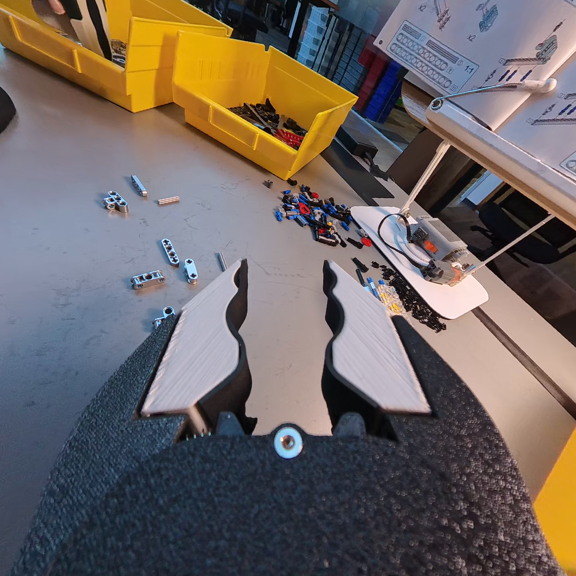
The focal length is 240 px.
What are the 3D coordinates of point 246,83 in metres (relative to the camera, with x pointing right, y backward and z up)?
(-0.082, -0.475, 0.401)

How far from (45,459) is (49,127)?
1.088ft

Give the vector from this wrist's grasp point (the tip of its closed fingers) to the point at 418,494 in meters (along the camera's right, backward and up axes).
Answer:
(0.024, 0.108, -0.053)

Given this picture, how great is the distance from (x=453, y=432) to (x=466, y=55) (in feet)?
1.203

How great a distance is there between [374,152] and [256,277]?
1.803 ft

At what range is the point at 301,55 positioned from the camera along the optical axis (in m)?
4.733

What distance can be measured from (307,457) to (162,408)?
0.039 meters

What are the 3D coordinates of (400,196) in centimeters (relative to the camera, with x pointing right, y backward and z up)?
(24.8, -53.1, 20.1)

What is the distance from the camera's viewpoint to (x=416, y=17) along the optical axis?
26.7 centimetres

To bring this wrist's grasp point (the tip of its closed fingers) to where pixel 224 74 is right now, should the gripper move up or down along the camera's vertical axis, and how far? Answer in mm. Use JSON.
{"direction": "up", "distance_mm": 350}

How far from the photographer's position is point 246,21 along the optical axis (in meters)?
2.505

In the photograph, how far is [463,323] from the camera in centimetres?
31.9

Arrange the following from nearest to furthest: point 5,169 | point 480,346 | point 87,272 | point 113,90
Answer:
point 87,272
point 5,169
point 480,346
point 113,90

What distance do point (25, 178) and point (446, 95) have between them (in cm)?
42.6

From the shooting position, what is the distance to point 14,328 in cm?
14.6

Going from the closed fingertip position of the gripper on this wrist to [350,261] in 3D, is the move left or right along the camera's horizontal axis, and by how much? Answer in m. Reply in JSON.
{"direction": "right", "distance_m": 0.081}

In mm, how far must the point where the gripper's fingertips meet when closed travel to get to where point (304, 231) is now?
177

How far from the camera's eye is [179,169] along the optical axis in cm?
30.4

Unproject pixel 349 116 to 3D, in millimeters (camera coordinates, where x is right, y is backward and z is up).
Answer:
(993, -3932, 2790)

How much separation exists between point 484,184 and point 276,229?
396.2cm

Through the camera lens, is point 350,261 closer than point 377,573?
No

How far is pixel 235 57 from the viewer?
1.369 feet

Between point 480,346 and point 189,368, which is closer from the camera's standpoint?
point 189,368

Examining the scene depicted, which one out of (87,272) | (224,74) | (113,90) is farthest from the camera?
(224,74)

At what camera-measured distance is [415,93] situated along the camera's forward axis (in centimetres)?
30.2

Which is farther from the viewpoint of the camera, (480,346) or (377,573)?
(480,346)

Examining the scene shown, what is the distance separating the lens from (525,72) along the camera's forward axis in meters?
0.231
